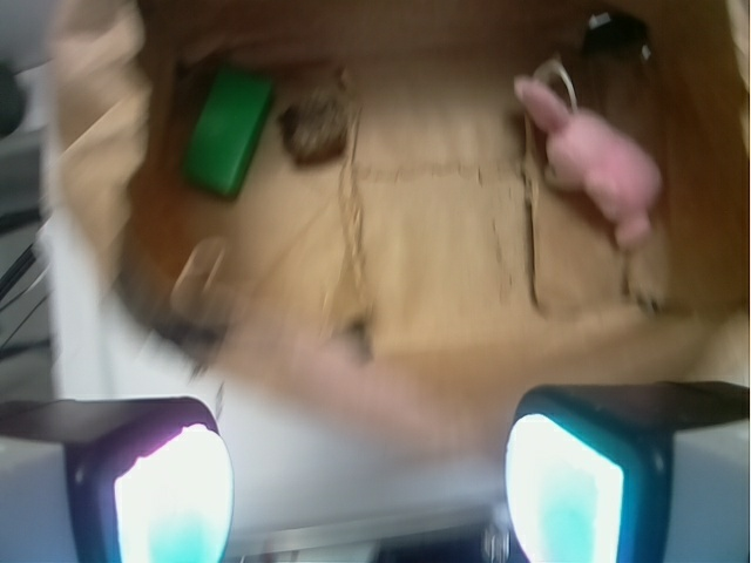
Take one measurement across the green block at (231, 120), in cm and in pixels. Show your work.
Actual size ≈ 7.6 cm
Opposite edges: (205, 188), (250, 74)
Size in pixels = sqrt((250 - 205)^2 + (188 - 74)^2) = 123 px
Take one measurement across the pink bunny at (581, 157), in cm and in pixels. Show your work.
Actual size ≈ 3.9 cm
Opposite edges: (557, 183), (611, 126)
Size in pixels = sqrt((611 - 557)^2 + (183 - 126)^2) = 79 px
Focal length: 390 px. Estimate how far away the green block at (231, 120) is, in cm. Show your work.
Depth = focal length * actual size / size in pixels = 390 * 7.6 / 123 = 24.1 cm
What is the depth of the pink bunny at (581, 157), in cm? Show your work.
Depth = focal length * actual size / size in pixels = 390 * 3.9 / 79 = 19.3 cm
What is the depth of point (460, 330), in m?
0.228
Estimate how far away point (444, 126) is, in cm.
24.2
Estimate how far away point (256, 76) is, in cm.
23.2
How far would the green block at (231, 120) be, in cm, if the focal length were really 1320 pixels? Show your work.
Depth = focal length * actual size / size in pixels = 1320 * 7.6 / 123 = 81.6 cm
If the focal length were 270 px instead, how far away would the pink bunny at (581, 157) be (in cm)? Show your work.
Depth = focal length * actual size / size in pixels = 270 * 3.9 / 79 = 13.3 cm
